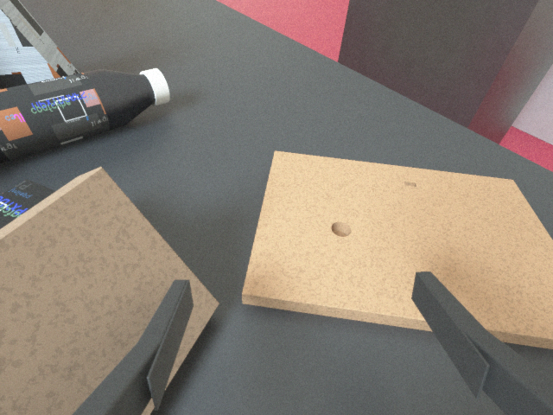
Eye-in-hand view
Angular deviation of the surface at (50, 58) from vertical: 21 degrees
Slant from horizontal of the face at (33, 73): 90 degrees
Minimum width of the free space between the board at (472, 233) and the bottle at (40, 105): 12 cm
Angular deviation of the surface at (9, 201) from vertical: 90 degrees
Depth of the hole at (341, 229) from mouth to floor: 1 cm
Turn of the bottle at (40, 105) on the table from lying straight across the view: 41 degrees
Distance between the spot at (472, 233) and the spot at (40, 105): 30 cm
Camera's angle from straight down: 45 degrees
